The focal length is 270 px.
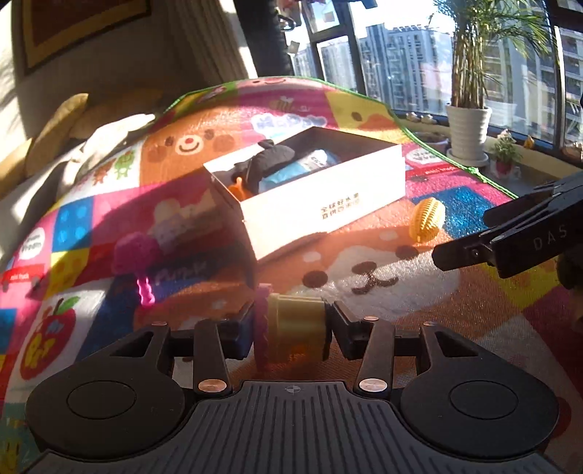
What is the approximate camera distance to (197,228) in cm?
35.8

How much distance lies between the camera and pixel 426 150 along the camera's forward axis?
1.437 feet

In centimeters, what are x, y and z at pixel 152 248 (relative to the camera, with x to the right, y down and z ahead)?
(-17.6, 1.0, 31.1)

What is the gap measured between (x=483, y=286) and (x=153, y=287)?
315mm

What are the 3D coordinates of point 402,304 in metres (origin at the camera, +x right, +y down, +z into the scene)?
(0.081, 0.047, 0.186)

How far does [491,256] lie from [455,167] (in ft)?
1.07

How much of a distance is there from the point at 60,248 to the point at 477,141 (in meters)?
1.99

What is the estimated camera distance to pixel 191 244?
32.4 cm

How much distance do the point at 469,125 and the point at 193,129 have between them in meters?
1.61

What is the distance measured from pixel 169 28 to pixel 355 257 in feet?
4.32

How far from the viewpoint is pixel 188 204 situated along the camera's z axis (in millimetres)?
414

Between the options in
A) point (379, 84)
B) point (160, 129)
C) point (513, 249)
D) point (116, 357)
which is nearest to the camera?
point (116, 357)

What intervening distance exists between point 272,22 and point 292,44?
1.561 feet

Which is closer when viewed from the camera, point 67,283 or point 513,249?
point 513,249

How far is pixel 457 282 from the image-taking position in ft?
0.62

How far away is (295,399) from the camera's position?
2.22 inches

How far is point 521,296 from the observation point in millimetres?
154

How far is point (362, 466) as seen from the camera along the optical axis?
3.6cm

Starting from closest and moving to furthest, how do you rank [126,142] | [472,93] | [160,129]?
[160,129] → [126,142] → [472,93]

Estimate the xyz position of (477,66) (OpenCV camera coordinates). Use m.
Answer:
(1.137, -1.071, 1.124)

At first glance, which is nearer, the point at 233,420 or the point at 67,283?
the point at 233,420

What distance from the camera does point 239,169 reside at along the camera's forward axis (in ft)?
1.09

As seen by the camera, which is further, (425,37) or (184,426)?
(425,37)
